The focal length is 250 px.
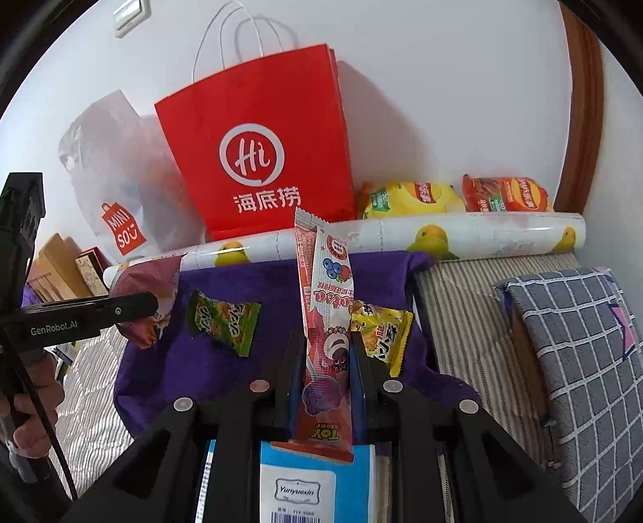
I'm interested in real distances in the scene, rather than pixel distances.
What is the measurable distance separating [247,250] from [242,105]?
17.8 cm

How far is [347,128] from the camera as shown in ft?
1.160

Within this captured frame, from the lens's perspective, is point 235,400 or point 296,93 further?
point 296,93

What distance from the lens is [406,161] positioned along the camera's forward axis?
0.379 m

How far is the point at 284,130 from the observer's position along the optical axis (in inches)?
10.03

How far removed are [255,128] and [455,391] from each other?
321mm

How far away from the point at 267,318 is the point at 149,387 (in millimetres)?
173

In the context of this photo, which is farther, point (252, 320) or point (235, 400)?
point (252, 320)

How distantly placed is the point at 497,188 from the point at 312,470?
0.439m

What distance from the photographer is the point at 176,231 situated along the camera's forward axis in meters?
0.355

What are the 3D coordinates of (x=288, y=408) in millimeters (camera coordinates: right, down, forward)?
(-11, 46, 68)

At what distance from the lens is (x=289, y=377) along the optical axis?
80mm

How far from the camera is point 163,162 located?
32.0cm

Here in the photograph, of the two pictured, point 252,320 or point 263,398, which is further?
point 252,320

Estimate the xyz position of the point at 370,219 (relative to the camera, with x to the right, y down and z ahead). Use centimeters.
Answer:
(5.8, -5.0, 29.4)

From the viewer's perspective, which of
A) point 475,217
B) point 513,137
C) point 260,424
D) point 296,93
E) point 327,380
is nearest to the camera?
point 260,424

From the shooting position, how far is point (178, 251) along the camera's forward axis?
0.331 m

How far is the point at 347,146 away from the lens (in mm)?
282

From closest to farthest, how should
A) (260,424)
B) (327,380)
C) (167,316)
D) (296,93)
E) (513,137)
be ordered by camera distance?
(260,424) < (327,380) < (167,316) < (296,93) < (513,137)

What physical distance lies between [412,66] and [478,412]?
41.1 centimetres

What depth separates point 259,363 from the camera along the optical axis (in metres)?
0.236

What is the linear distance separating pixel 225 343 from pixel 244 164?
21.2 centimetres

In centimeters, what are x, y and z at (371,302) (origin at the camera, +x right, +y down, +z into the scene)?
(5.4, 4.5, 26.7)
